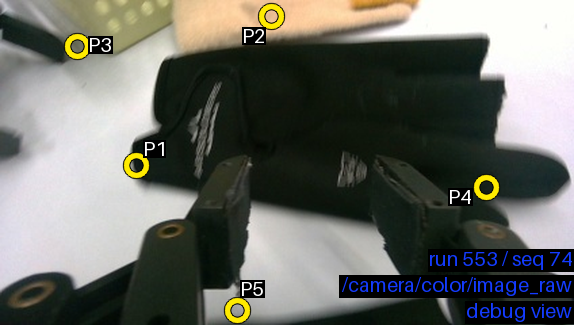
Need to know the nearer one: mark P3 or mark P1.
mark P1
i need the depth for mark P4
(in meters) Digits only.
0.122
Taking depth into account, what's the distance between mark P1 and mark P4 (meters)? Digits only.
0.186
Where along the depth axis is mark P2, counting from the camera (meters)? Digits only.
0.222
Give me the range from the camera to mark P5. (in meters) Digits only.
0.134
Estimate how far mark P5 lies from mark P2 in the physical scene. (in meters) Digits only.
0.199
